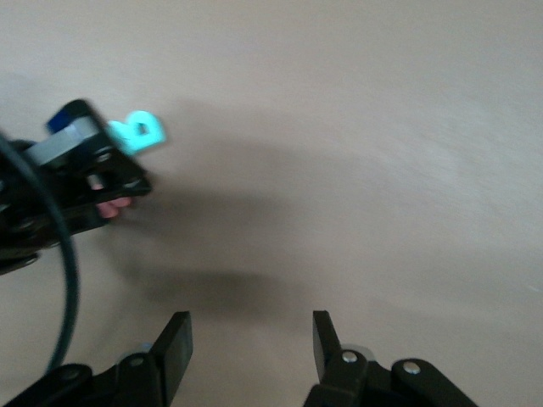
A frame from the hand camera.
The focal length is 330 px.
(1) Is the surface at (8, 109) nearer than 5 inches to the camera or not?
Solution: No.
(2) Is the surface at (522, 156) nearer than 5 inches to the camera or not?
Solution: No.
(3) Is the surface at (220, 100) nearer than 20 inches to the camera or not?
Solution: Yes.
(4) Is the surface at (399, 200) nearer than 6 inches to the camera or not?
Solution: No.
